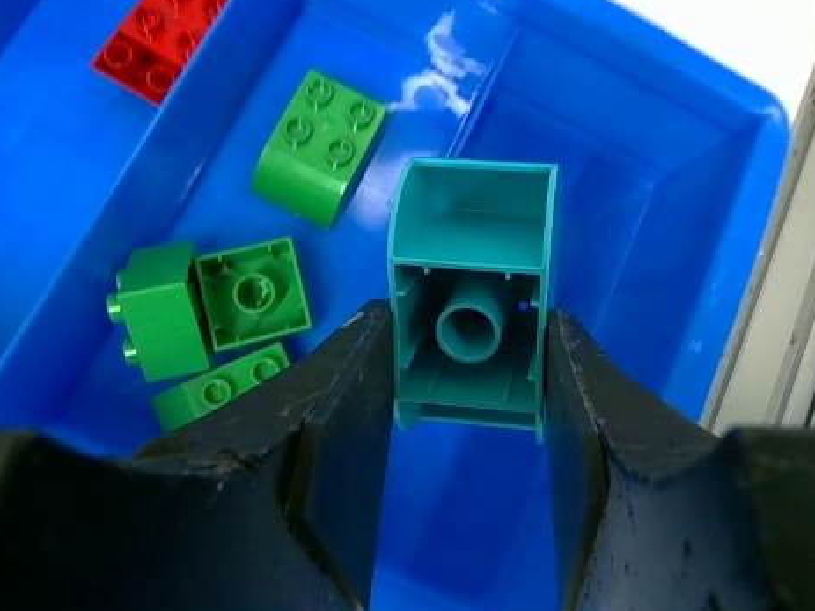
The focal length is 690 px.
Operator: Were the photo printed and hung upside down on a wall, which of the green brick at (x=315, y=152) or the red lego at (x=152, y=46) would be seen nearer the ceiling?
Robot: the green brick
Operator: In a mirrored copy of this image, which would be further left, the green brick at (x=315, y=152) or the red lego at (x=152, y=46)?
Robot: the green brick
Operator: To back off from the red lego at (x=152, y=46), should the gripper head left or right in the camera's view?
Robot: right
